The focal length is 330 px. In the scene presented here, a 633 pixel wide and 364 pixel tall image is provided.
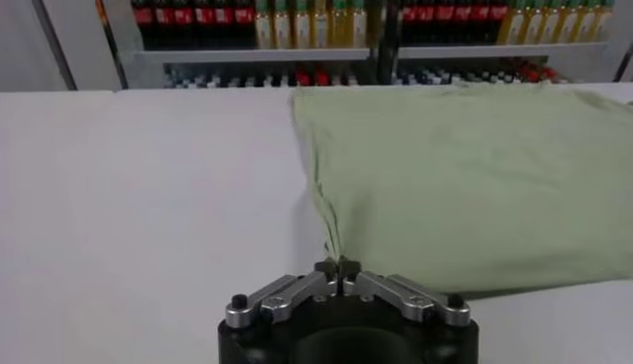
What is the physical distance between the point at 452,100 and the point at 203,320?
54.3 cm

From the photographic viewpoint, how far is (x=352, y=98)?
58.7 cm

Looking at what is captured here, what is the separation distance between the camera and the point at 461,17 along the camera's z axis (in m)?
1.239

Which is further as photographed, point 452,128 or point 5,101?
point 5,101

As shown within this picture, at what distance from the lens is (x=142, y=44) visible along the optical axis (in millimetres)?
1228

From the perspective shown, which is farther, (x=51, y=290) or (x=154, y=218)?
(x=154, y=218)

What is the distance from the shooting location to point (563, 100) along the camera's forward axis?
57.5cm

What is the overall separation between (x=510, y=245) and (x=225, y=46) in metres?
1.215

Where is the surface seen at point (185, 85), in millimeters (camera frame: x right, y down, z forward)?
(-540, -418, 1337)

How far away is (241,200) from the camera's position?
13.63 inches

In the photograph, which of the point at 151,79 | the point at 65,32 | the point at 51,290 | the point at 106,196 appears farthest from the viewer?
the point at 65,32

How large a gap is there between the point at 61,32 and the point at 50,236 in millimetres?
1983

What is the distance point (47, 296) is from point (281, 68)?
135.9cm

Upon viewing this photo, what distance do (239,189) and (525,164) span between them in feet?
1.143

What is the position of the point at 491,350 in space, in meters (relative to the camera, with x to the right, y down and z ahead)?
(0.117, 0.109, 0.216)

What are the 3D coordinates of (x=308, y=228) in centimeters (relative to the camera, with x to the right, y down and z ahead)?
(-0.8, 4.0, 31.2)

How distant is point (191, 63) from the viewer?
1459 millimetres

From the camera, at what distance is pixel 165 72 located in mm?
1488

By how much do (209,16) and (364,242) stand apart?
1183 mm

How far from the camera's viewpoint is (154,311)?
23.9 centimetres

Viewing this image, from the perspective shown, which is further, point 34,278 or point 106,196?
point 106,196

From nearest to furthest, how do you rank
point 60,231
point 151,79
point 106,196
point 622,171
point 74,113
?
point 60,231
point 106,196
point 622,171
point 74,113
point 151,79

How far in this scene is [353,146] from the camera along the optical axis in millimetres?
441
